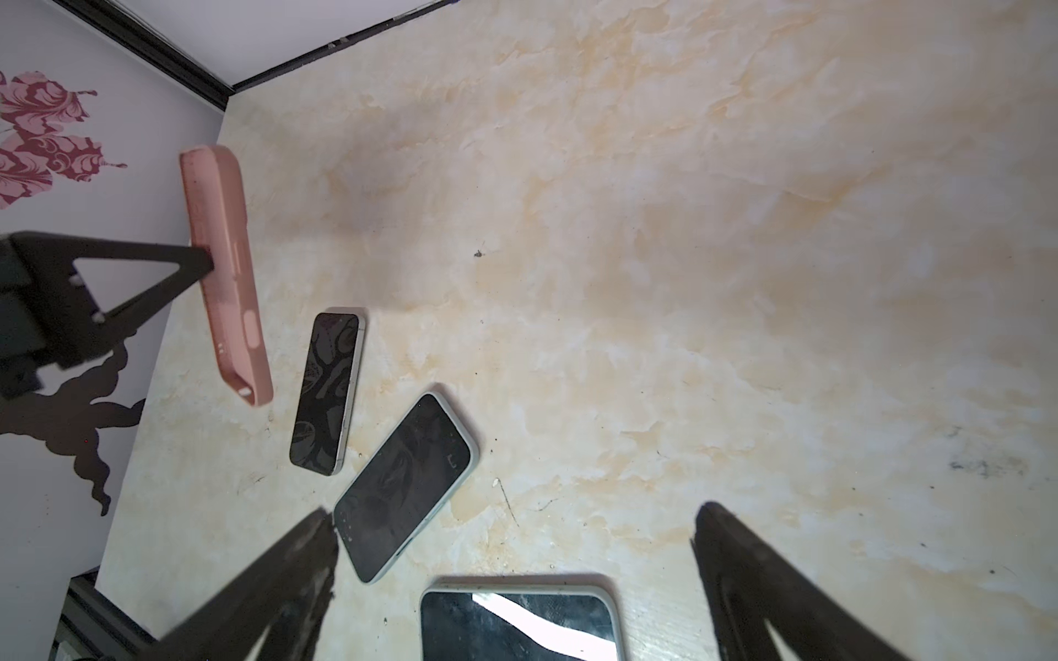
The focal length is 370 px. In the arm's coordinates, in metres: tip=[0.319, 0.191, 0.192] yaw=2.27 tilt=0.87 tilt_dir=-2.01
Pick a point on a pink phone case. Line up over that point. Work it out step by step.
Pink phone case: at (211, 173)
Spot straight below the gripper: (628, 469)
Gap right in the picture ≈ -0.200 m
Gap up in the picture ≈ 0.163 m
Picture right, in the arm's axes = (cos(yaw), sin(yaw)) = (cos(2.27), sin(2.27)) = (-0.644, 0.765)
Picture up, in the arm's axes = (-sin(yaw), cos(yaw)) = (-0.765, -0.644)
Move = gap right × picture right + gap up × picture up = -0.200 × (-0.644, 0.765) + 0.163 × (-0.765, -0.644) = (0.004, -0.258) m
Goal = tip + move = (0.319, 0.191) + (0.004, -0.258) = (0.323, -0.067) m
Length of the move = √(0.004² + (-0.258)²) = 0.258 m
Lined up before the move (within 0.02 m)? 0.258 ≥ 0.02, so no
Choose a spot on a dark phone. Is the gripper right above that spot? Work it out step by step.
Dark phone: at (424, 460)
Spot straight below the gripper: (628, 469)
Gap right in the picture ≈ -0.160 m
Gap up in the picture ≈ 0.003 m
Picture right, in the arm's axes = (cos(yaw), sin(yaw)) = (cos(2.27), sin(2.27)) = (-0.644, 0.765)
Picture up, in the arm's axes = (-sin(yaw), cos(yaw)) = (-0.765, -0.644)
Move = gap right × picture right + gap up × picture up = -0.160 × (-0.644, 0.765) + 0.003 × (-0.765, -0.644) = (0.101, -0.124) m
Goal = tip + move = (0.319, 0.191) + (0.101, -0.124) = (0.420, 0.067) m
Length of the move = √(0.101² + (-0.124)²) = 0.160 m
Lined up (within 0.02 m)? 0.160 ≥ 0.02, so no
